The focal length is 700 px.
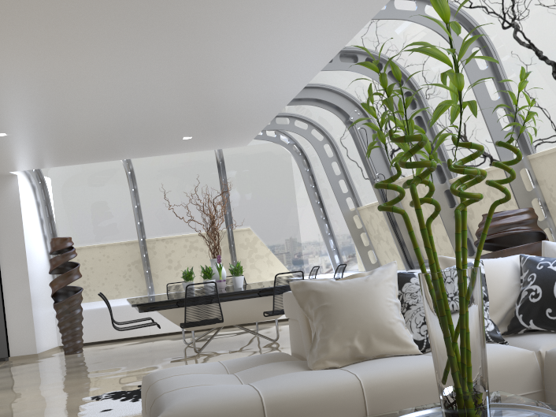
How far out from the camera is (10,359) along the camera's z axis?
36.7ft

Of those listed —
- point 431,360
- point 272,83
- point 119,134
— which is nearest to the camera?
point 431,360

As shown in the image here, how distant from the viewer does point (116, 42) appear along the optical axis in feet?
18.6

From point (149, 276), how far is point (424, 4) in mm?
7967

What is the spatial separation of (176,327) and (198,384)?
8939 mm

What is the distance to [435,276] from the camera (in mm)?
2140

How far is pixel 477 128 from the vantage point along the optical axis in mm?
6990

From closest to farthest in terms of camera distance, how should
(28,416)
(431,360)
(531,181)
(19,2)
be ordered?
1. (431,360)
2. (19,2)
3. (28,416)
4. (531,181)

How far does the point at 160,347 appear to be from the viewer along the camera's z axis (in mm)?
10360

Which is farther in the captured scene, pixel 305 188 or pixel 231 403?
pixel 305 188

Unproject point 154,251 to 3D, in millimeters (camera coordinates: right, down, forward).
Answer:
(-2177, 759, 12517)

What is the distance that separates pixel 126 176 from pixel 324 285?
911 centimetres

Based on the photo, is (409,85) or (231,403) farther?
(409,85)

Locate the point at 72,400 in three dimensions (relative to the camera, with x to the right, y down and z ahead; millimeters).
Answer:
(-1869, 1756, 6421)

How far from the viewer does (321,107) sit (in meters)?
9.20

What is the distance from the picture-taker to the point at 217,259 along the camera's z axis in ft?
31.2

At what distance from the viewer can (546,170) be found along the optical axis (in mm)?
6101

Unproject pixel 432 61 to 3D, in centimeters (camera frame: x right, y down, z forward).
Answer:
(160, -152, 721)

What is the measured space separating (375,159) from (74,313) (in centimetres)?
527

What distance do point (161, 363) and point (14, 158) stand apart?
3805 mm

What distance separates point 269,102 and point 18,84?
284 cm

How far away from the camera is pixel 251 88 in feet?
24.7

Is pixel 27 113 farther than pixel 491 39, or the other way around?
pixel 27 113
